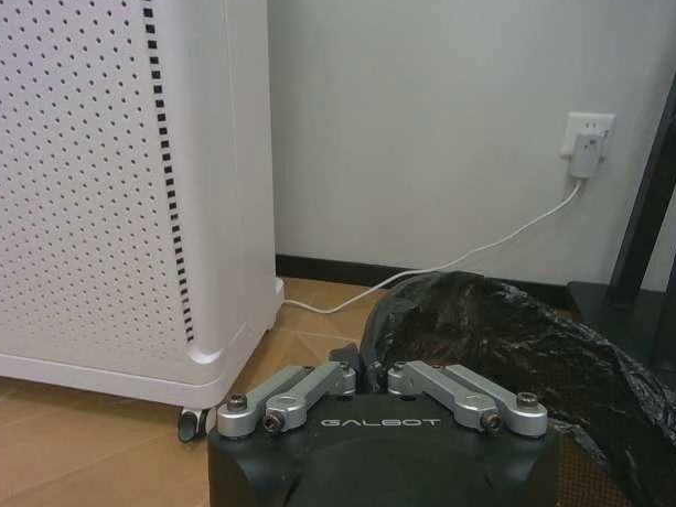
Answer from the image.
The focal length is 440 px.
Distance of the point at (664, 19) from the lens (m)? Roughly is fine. 0.75 m
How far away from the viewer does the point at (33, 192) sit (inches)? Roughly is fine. 20 in
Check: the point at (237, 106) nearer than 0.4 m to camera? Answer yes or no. No
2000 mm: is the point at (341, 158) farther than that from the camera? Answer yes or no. No
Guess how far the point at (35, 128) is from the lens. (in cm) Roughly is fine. 48 cm
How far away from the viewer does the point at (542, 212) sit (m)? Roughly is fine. 0.92 m
